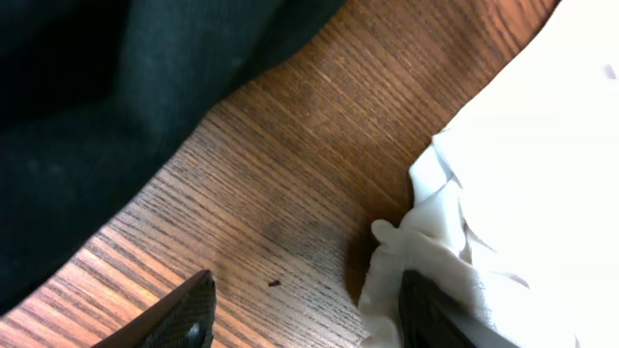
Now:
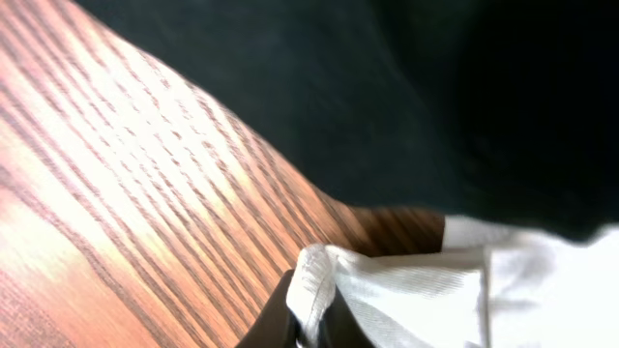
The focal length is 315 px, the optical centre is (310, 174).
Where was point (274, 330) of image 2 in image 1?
on the gripper
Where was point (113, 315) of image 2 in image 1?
out of view
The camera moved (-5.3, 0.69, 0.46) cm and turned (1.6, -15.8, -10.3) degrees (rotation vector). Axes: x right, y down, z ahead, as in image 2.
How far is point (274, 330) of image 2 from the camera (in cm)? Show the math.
Same point in image 1: it moves with the camera, so can't triangulate
Depth by eye ≈ 6.1 cm
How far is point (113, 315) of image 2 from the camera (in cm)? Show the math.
Same point in image 1: out of view, so can't triangulate
Depth by eye ≈ 13.3 cm
